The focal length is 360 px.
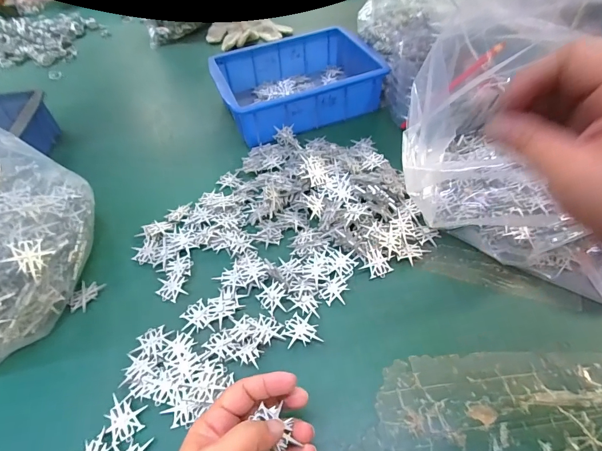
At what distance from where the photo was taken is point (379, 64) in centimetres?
52.4

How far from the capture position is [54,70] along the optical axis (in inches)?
28.16

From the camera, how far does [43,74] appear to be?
70.6cm

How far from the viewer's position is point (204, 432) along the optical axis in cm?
24.1

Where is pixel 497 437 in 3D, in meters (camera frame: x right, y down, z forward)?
(0.156, 0.169, 0.284)

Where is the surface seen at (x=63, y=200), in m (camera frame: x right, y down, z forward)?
(-0.256, -0.027, 0.383)

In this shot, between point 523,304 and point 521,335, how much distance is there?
0.03m

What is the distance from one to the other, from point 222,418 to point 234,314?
119 millimetres

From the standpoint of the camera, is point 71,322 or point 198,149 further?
point 198,149

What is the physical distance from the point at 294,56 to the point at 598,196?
54.9 centimetres

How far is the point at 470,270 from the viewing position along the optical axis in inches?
14.98

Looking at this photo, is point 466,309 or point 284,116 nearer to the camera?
point 466,309

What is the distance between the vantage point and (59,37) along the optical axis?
30.86 inches

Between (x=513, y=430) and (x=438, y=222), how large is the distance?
8.06 inches

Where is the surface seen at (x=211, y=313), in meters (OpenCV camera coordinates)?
(-0.091, 0.090, 0.362)

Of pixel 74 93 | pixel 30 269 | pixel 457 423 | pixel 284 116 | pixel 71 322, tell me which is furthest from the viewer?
pixel 74 93

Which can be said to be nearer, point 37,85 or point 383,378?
point 383,378

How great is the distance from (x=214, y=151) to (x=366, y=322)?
0.34m

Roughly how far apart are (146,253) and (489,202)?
1.284ft

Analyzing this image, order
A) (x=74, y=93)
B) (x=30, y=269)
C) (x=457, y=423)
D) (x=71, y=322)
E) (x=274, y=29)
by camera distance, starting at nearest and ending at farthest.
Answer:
1. (x=457, y=423)
2. (x=30, y=269)
3. (x=71, y=322)
4. (x=74, y=93)
5. (x=274, y=29)

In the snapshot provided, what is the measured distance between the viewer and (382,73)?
20.32 inches

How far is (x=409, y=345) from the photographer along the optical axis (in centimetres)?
33.9

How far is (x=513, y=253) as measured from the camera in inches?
14.80
